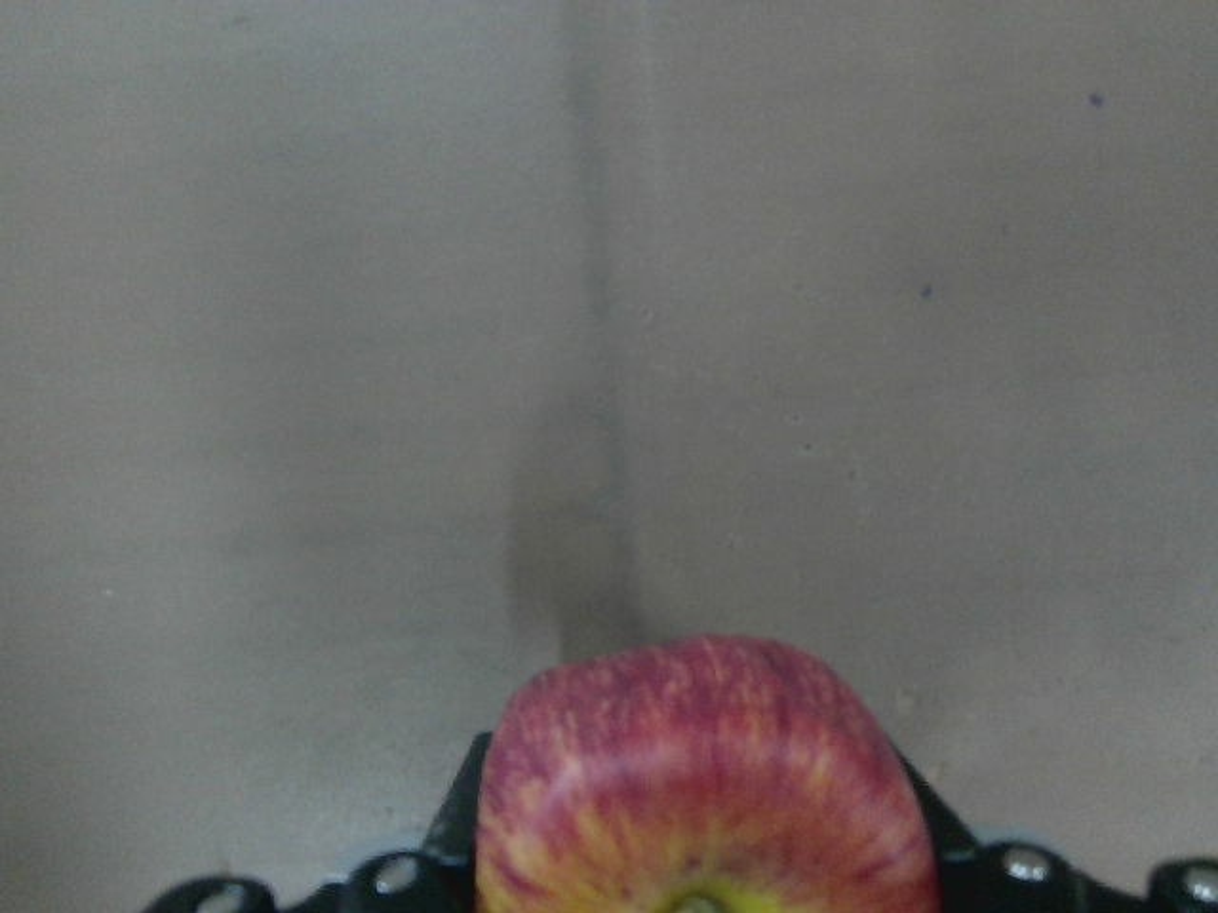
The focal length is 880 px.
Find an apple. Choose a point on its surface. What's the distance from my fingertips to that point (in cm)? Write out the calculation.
Where the fingertips would meet: pixel (680, 781), depth ≈ 16.0 cm
Apple: pixel (699, 775), depth ≈ 10.6 cm
Forward = object depth − fingertip depth = 10.6 − 16.0 = -5.4 cm
Right of the fingertips ≈ -0.1 cm
Down from the fingertips ≈ -2.1 cm
Straight-line distance = √(forward² + right² + down²) = √((-5.4)² + (-0.1)² + (-2.1)²) = 5.8 cm
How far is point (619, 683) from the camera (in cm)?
11.9
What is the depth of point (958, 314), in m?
0.161
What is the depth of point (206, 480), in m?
0.173
